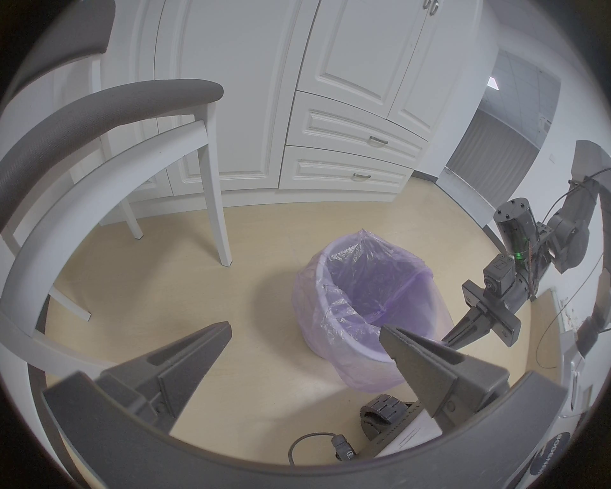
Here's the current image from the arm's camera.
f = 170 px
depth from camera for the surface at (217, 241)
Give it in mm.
389 mm
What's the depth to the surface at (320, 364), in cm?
35 cm
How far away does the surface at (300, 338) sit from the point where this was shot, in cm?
38 cm
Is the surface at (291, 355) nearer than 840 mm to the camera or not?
Yes
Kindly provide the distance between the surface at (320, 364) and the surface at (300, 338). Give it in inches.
3 in
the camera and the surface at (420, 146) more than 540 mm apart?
Yes
